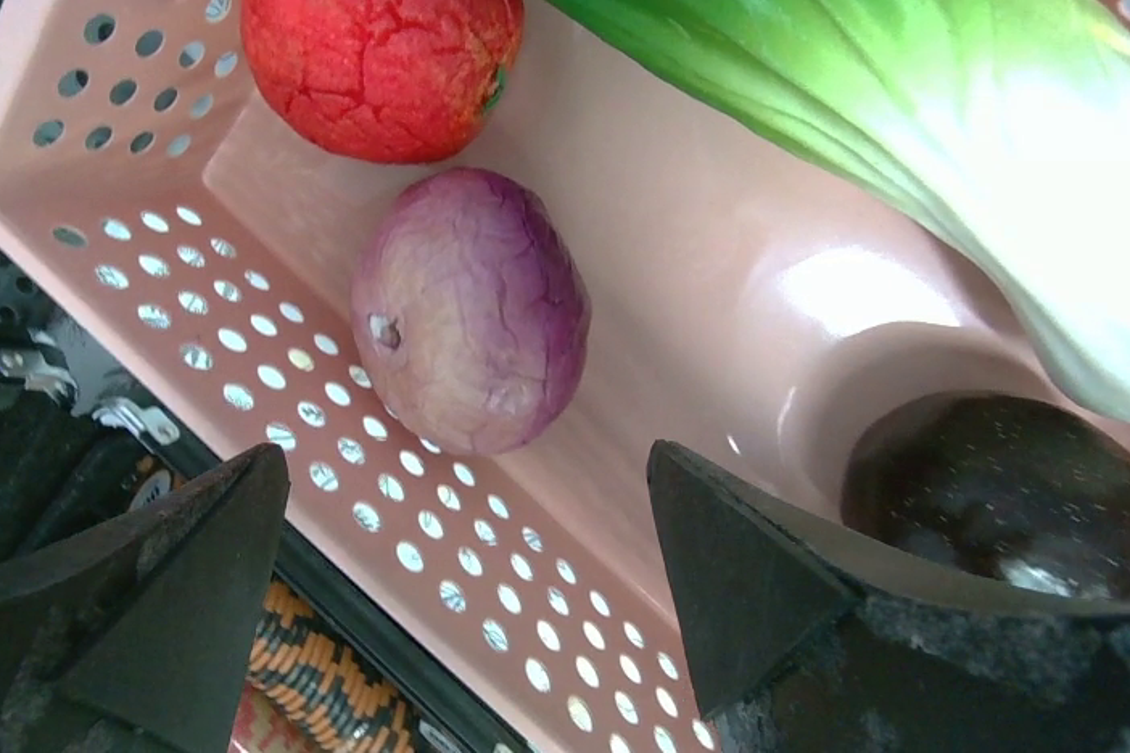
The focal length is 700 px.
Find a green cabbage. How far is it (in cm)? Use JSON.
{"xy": [953, 89], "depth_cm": 12.8}
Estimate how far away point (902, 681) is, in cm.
6.2
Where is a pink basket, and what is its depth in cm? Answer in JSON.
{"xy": [181, 221], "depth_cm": 21.5}
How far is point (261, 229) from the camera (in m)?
0.236
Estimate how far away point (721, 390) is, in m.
0.213
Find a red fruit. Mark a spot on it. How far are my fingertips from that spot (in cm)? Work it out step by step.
Where the fingertips would meet: pixel (466, 460), depth ≈ 14.9 cm
Red fruit: pixel (380, 57), depth ≈ 15.5 cm
Ahead = object depth − fingertip depth = 15.5 − 14.9 = 0.6 cm
Right of the fingertips ≈ -1.9 cm
Down from the fingertips ≈ -8.9 cm
Total distance = √(ahead² + right² + down²) = √(0.6² + (-1.9)² + (-8.9)²) = 9.1 cm
